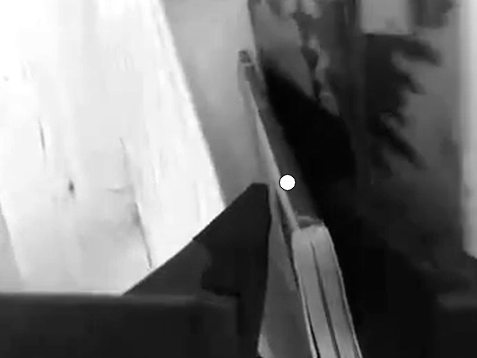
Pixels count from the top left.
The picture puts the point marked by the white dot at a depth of 11 centimeters.
